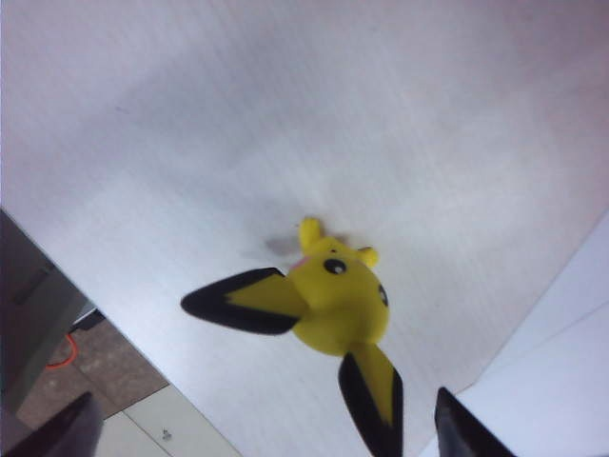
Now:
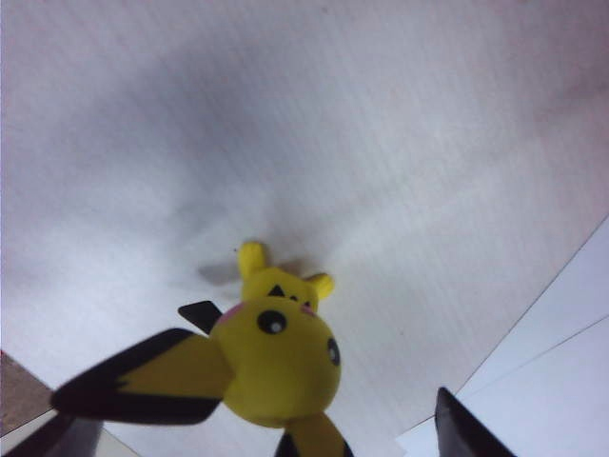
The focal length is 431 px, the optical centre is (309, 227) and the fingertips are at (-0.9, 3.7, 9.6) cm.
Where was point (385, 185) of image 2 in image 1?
[422, 169]
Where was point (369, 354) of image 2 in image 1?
[408, 324]
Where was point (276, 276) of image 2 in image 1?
[333, 242]
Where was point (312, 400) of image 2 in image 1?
[367, 331]
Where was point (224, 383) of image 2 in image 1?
[301, 307]
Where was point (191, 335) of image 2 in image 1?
[274, 274]
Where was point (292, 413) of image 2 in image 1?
[352, 339]
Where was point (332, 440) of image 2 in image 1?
[384, 363]
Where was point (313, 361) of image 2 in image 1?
[368, 299]
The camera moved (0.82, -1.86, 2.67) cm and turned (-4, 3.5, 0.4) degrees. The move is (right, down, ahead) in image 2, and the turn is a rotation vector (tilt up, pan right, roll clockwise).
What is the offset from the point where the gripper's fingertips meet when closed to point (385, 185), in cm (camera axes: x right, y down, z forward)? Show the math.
Same point in image 1: (422, 169)
Lens distortion: small
Corrected for the turn = (422, 169) rotated by (4, -3.5, -0.4) degrees = (395, 138)
Parallax in y = 138 - 185 = -47 px
Pixels from centre = 138 - 227 = -89 px
Depth = (focal length × move down - pixels from centre × move ahead) / parallax = (431 × (-1.86) - (-89) × 2.67) / (-47) = (-801.66 - (-237.63)) / (-47) = -564.03 / (-47) = 12.0 cm
Right of the camera = (x - centre x) × depth / focal length = (385 - 309) × 12.0 / 431 = 2.1 cm
Down from the camera = (y - centre y) × depth / focal length = (185 - 227) × 12.0 / 431 = -1.2 cm
From the fingertips = (right, down, depth) - fingertips = (2.1, -1.2, 12.0) - (-0.9, 3.7, 9.6) = (3.0, -4.9, 2.4) cm
If I closed now, would that point be between the fingertips? no
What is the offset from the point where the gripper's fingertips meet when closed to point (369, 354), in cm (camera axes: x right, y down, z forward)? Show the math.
Same point in image 1: (408, 324)
Lens distortion: small
Corrected for the turn = (408, 324) rotated by (4, -3.5, -0.4) degrees = (380, 291)
Parallax in y = 291 - 354 = -63 px
Pixels from centre = 291 - 227 = 64 px
Depth = (focal length × move down - pixels from centre × move ahead) / parallax = (431 × (-1.86) - 64 × 2.67) / (-63) = (-801.66 - 170.88) / (-63) = -972.54 / (-63) = 15.4 cm
Right of the camera = (x - centre x) × depth / focal length = (369 - 309) × 15.4 / 431 = 2.1 cm
Down from the camera = (y - centre y) × depth / focal length = (354 - 227) × 15.4 / 431 = 4.5 cm
From the fingertips = (right, down, depth) - fingertips = (2.1, 4.5, 15.4) - (-0.9, 3.7, 9.6) = (3.0, 0.8, 5.8) cm
If I closed now, would that point be between the fingertips? no
